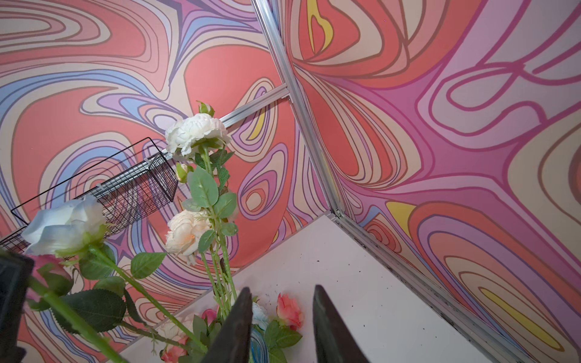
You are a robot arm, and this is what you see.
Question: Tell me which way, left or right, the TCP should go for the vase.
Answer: left

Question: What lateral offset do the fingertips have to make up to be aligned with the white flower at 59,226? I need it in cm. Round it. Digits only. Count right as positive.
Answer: -24

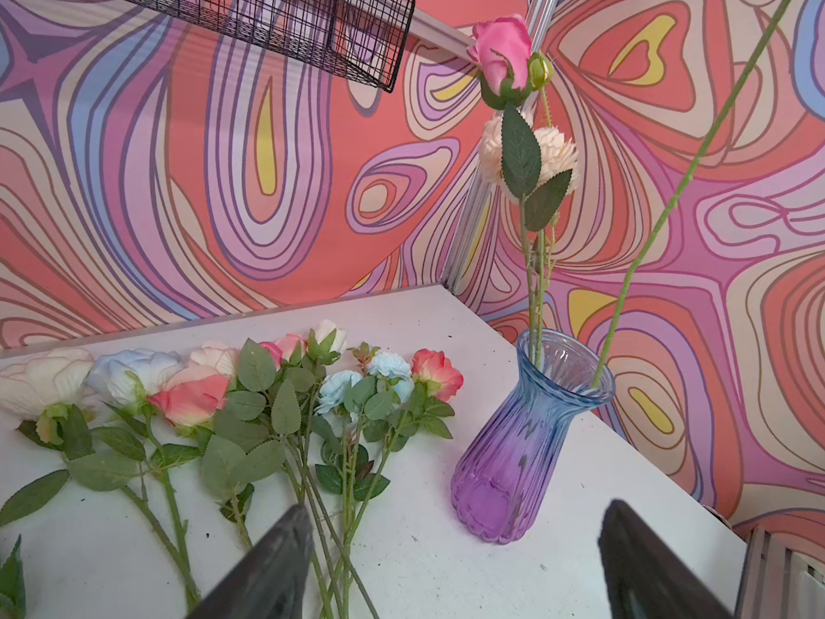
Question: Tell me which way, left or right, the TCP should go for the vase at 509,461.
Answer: right

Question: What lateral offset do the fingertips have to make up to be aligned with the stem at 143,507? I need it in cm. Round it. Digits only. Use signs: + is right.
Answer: -28

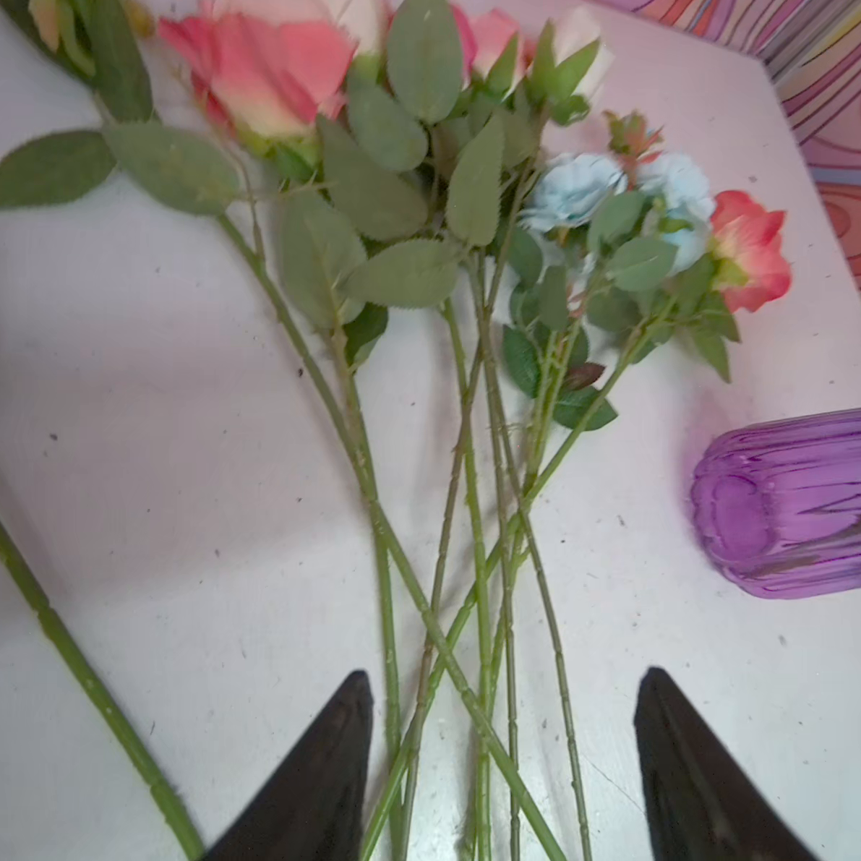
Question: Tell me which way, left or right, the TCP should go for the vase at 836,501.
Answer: right

